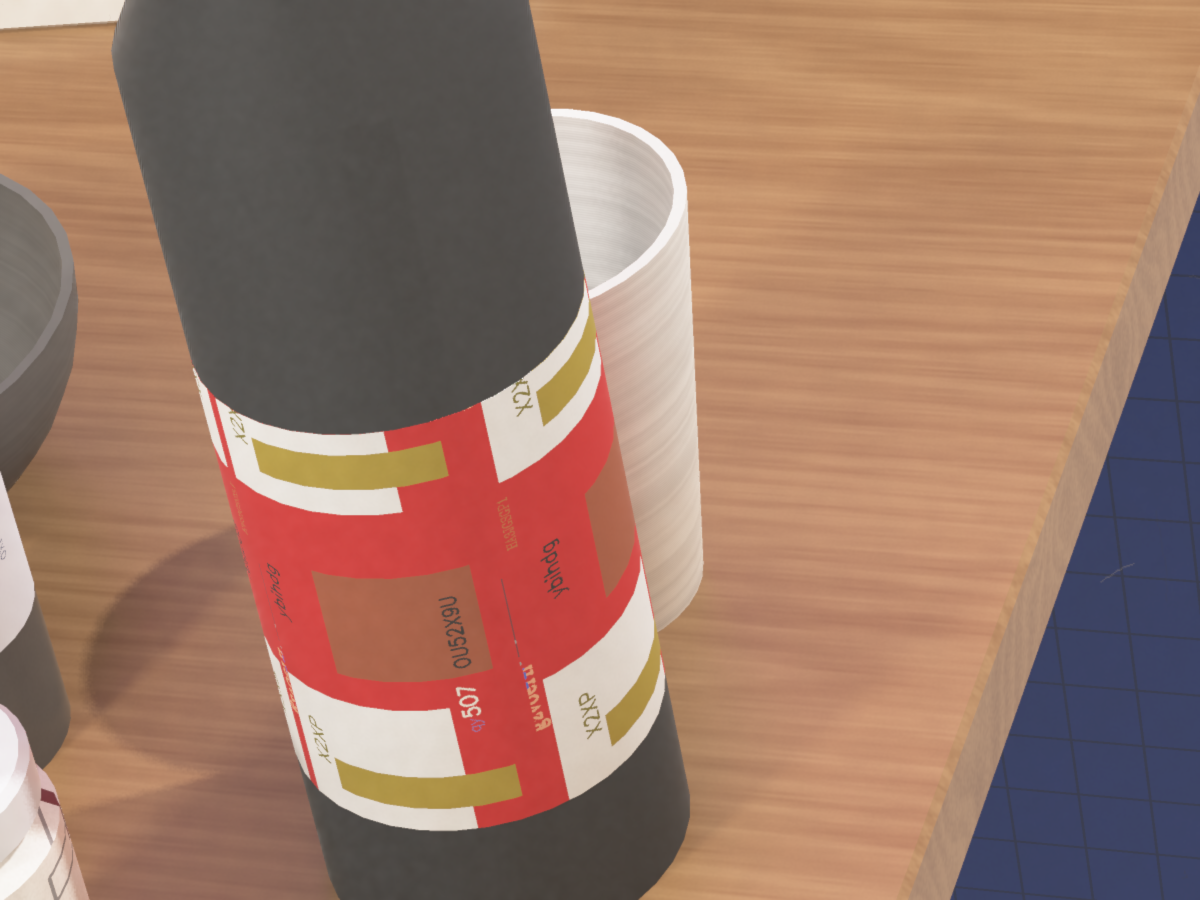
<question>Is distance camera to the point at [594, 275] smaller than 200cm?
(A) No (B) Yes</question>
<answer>B</answer>
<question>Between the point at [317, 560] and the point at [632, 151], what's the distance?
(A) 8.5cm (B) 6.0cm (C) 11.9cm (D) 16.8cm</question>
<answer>D</answer>
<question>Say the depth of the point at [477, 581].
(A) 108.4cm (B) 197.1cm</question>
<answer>A</answer>
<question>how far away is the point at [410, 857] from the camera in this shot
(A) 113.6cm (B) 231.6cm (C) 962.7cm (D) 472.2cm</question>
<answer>A</answer>
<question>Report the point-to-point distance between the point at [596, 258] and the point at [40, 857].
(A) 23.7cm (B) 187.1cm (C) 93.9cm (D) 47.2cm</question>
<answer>A</answer>
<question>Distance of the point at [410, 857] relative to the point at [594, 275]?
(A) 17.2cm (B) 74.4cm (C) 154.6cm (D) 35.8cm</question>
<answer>A</answer>
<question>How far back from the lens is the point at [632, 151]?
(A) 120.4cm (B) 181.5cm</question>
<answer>A</answer>
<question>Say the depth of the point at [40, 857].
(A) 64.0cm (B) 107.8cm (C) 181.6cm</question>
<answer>B</answer>
